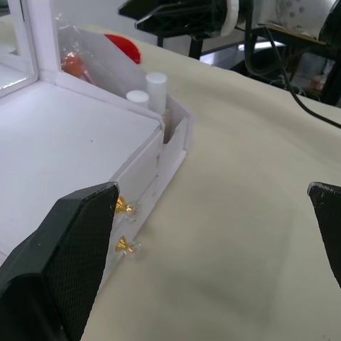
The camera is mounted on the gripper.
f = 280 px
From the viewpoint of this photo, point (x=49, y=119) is 9.2 inches away.
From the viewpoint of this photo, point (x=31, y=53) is 10.2 inches away.
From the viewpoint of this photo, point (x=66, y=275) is 2.5 inches away.
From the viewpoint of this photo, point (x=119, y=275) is 10.3 inches away.
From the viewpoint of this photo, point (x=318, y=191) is 3.7 inches away.
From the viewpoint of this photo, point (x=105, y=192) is 3.5 inches away.
